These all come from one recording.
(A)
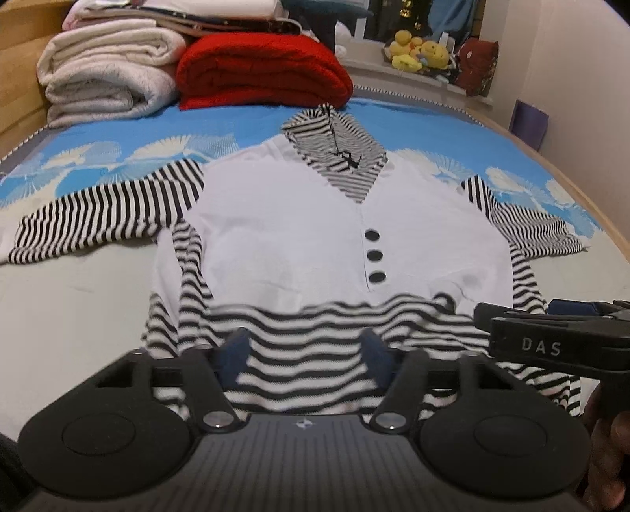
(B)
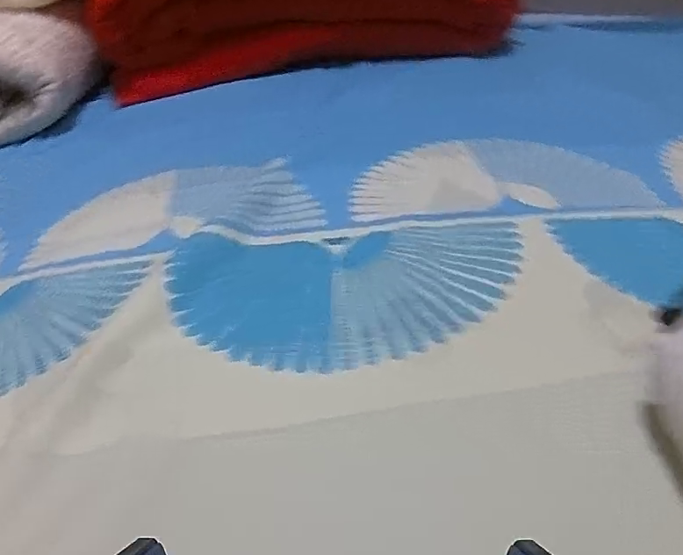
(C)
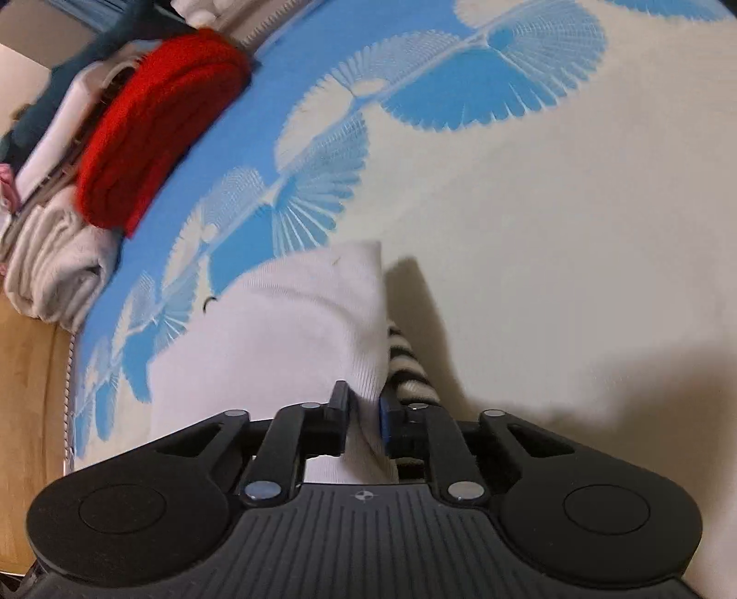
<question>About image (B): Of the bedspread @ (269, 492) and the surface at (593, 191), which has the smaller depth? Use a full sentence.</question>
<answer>In the depth comparison of the bedspread @ (269, 492) and the surface at (593, 191), the closer one is the bedspread @ (269, 492).</answer>
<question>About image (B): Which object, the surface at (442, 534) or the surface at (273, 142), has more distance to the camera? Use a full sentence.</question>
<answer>Comparing the surface at (442, 534) with the surface at (273, 142), the object at greater depth is the surface at (273, 142).</answer>
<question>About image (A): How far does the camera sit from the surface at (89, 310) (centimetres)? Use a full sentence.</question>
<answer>The camera sees the surface at (89, 310) at a depth of 26.3 centimeters.</answer>
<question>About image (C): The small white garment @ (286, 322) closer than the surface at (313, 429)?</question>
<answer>No</answer>
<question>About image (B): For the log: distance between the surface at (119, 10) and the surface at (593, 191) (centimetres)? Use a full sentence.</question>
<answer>The Euclidean distance from the surface at (119, 10) to the surface at (593, 191) measures 61.5 centimeters.</answer>
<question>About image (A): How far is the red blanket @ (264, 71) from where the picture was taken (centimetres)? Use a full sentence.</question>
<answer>Relative to the camera, the red blanket @ (264, 71) sits at a depth of 75.5 centimeters.</answer>
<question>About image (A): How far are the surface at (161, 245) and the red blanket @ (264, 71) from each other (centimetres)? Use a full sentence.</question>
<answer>A string stretched from the surface at (161, 245) to the red blanket @ (264, 71) would measure 71.7 centimeters.</answer>
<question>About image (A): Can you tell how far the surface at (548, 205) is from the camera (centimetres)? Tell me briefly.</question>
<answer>The depth of the surface at (548, 205) is 61.4 centimeters.</answer>
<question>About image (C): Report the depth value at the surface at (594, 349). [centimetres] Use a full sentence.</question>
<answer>The surface at (594, 349) appears at a camera distance of 15.7 centimeters.</answer>
